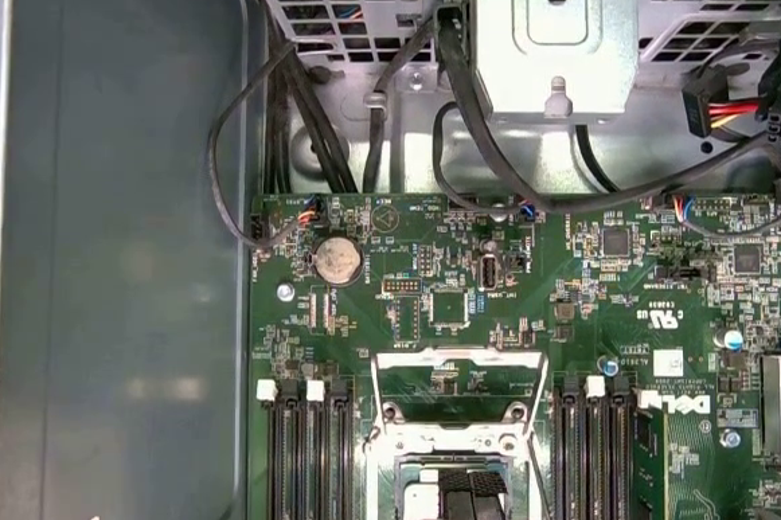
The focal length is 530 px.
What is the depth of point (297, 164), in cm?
25.6
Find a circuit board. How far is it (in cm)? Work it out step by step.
Location: (629, 327)
Endpoints: (251, 379), (761, 389)
Span in pixels = √((761 − 251)² + (389 − 379)²) = 510 px
True span ≈ 22.5 cm
Distance from the camera = focal length × true span ÷ span in pixels = 530 × 22.5 ÷ 510 = 23.4 cm
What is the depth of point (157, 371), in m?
0.164
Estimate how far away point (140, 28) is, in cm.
15.4
